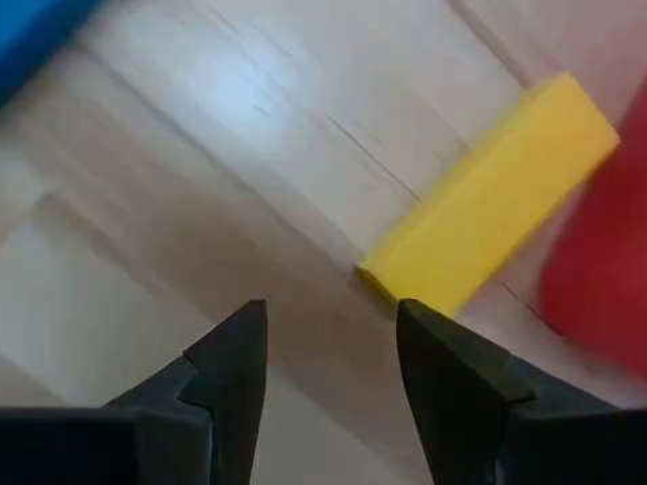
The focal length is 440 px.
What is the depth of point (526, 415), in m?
0.06
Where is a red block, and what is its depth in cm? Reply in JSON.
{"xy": [627, 271], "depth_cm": 10.7}
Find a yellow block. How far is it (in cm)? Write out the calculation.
Pixel: (465, 228)
Opposite edges: (394, 301), (590, 100)
Size in pixels = √((590 − 394)² + (301 − 100)²) = 281 px
Real size ≈ 7.5 cm
Depth = focal length × real size / size in pixels = 440 × 7.5 / 281 = 11.7 cm
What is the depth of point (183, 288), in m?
0.12
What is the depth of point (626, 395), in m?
0.14
